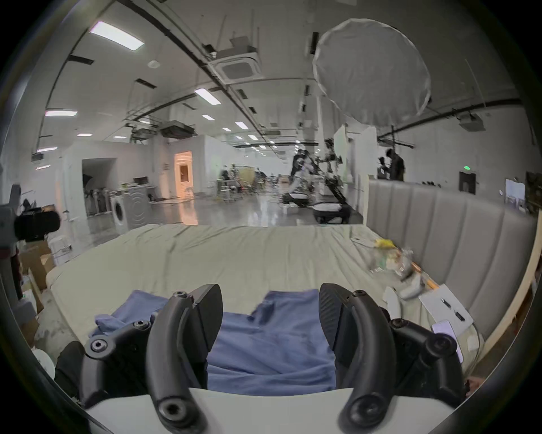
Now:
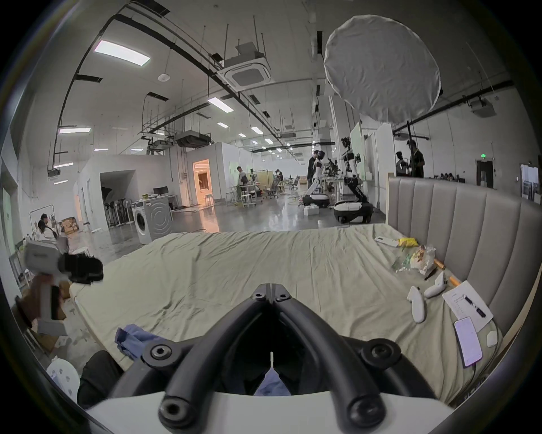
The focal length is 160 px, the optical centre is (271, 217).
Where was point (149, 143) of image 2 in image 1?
[132, 131]
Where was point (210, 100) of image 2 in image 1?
[197, 91]
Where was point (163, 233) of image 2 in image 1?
[141, 224]
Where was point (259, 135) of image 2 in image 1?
[243, 131]
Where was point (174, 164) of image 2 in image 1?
[156, 154]
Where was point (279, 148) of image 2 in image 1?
[262, 145]
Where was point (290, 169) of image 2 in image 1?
[272, 167]
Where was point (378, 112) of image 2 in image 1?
[363, 114]
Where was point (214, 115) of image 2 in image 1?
[200, 106]
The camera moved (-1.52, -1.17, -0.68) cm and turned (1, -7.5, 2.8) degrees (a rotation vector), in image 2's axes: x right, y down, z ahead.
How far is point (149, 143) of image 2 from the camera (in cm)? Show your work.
Match in image 1: (132, 131)
Lens distortion: too large to triangulate
Estimated depth ~ 566.9 cm
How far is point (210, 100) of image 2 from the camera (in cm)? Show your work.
Match in image 1: (197, 91)
Lens distortion: too large to triangulate
Estimated depth ~ 352.3 cm
